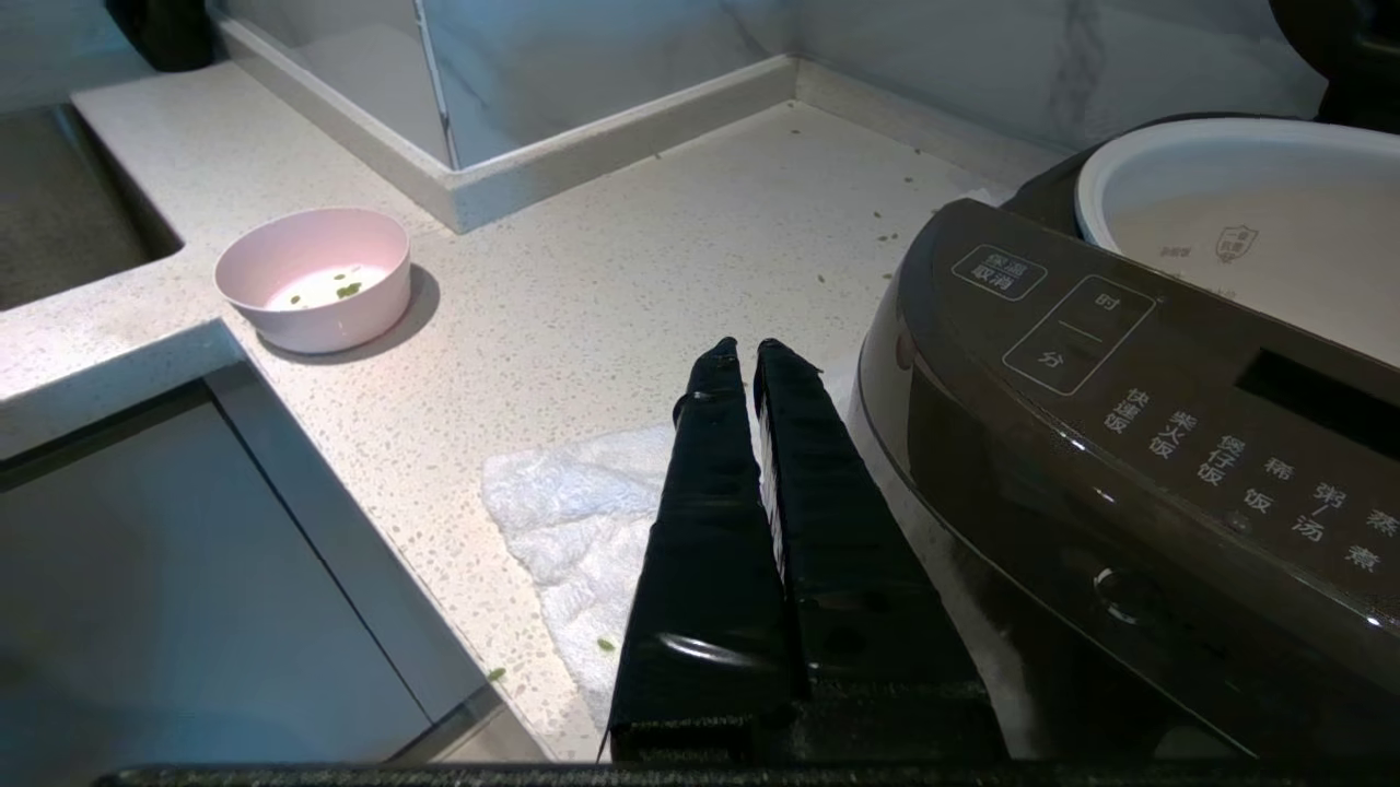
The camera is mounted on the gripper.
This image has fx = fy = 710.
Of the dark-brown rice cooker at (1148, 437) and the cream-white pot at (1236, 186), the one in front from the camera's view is the dark-brown rice cooker.
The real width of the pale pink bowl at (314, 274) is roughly 11 cm.
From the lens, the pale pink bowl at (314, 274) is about 50 cm away.
